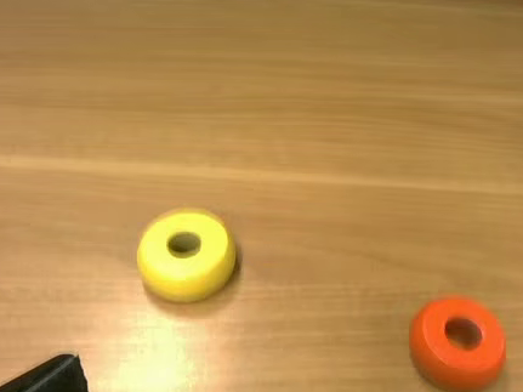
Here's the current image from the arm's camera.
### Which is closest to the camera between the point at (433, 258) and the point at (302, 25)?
The point at (433, 258), by the look of it.

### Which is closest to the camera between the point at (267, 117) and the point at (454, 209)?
The point at (454, 209), by the look of it.

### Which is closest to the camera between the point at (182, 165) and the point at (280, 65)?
The point at (182, 165), by the look of it.

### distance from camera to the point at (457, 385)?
I'd say 19.2 centimetres.

